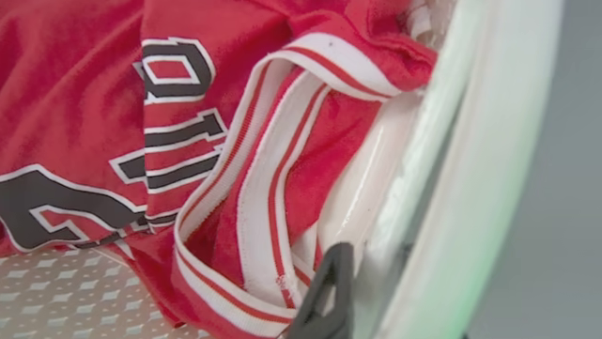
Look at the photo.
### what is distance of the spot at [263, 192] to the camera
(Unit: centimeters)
The depth is 22.0 centimeters.

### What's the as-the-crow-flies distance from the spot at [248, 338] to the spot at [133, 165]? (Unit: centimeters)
Roughly 9.4 centimeters in a straight line.

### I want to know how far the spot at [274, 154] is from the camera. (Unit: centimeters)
That's 21.8 centimeters.

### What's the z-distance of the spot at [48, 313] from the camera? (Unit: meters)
Maybe 0.222 meters.

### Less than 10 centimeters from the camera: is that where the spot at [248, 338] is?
nope

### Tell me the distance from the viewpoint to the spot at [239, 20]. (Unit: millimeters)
226 millimeters from the camera.

